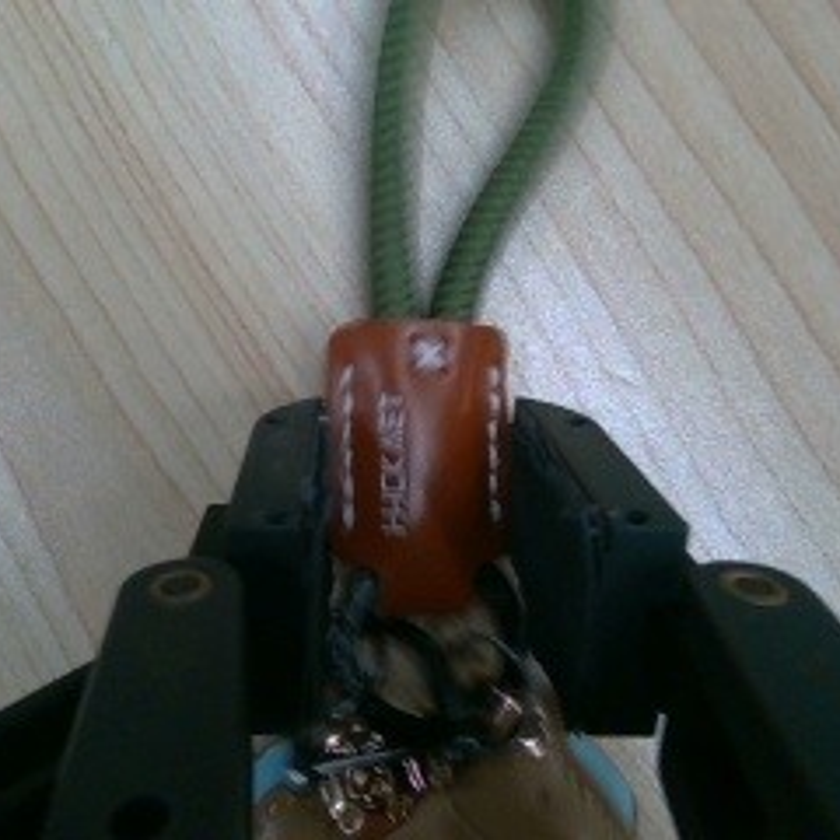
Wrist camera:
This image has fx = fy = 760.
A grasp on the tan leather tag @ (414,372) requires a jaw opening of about 0.021 metres.
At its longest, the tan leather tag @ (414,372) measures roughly 0.033 metres.
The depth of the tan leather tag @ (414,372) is 0.085 metres.
